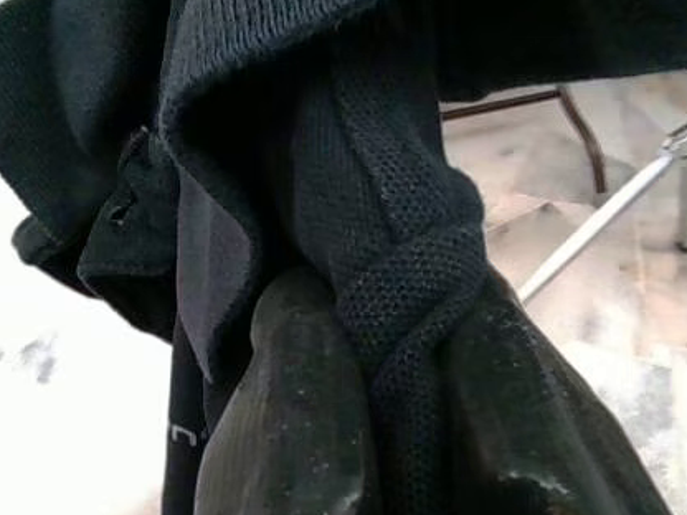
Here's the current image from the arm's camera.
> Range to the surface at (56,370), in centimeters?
89.1 cm
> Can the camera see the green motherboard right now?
no
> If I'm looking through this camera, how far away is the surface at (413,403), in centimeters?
6.3 cm
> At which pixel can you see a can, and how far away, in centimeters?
No can in view, so I can't say.
